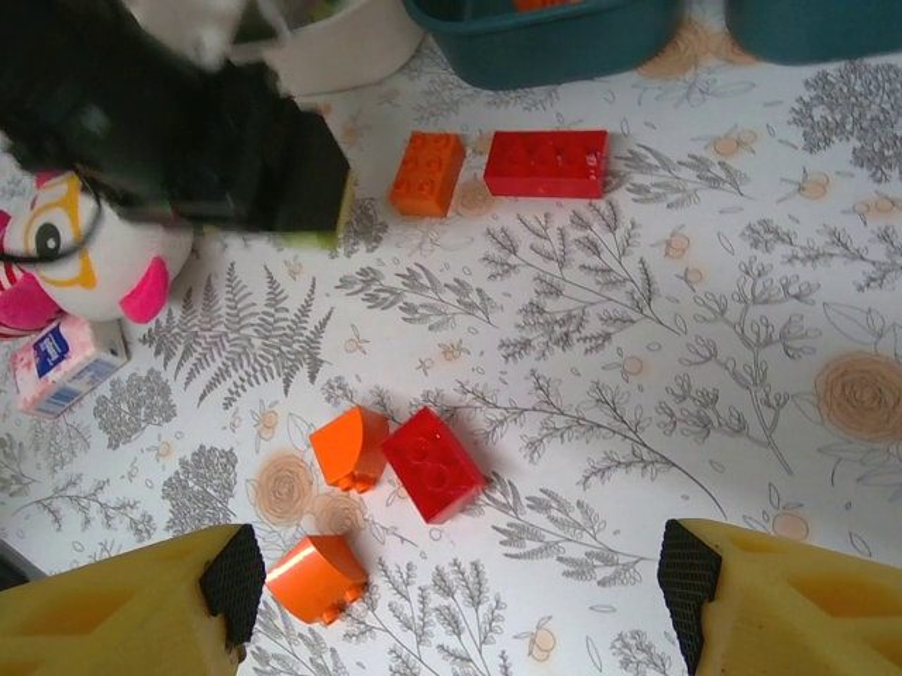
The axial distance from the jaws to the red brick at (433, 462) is 0.15 meters.
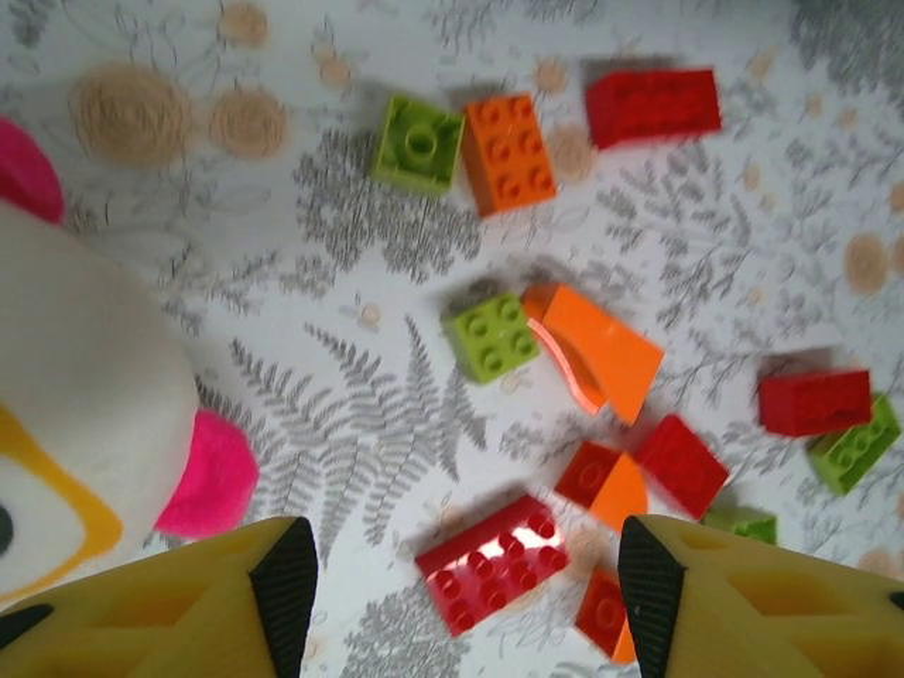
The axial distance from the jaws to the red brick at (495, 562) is 0.10 meters.
